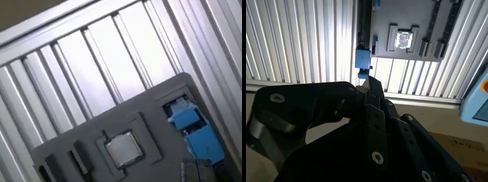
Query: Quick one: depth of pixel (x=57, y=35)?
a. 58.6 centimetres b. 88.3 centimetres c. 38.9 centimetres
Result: c. 38.9 centimetres
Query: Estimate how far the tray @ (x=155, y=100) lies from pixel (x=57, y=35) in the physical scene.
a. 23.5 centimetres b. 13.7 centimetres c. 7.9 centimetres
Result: b. 13.7 centimetres
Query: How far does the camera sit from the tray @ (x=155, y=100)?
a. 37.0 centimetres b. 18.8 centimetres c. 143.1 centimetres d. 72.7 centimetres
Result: a. 37.0 centimetres
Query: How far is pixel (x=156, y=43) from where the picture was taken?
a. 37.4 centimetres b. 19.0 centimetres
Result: a. 37.4 centimetres
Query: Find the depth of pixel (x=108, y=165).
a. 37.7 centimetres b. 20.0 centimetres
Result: a. 37.7 centimetres
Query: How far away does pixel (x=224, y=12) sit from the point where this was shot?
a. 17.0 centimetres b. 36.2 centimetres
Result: b. 36.2 centimetres
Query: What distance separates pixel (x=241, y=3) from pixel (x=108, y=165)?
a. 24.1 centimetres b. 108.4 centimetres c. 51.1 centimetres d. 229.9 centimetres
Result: a. 24.1 centimetres
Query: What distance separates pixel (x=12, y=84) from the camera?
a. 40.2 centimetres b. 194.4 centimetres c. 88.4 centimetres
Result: a. 40.2 centimetres
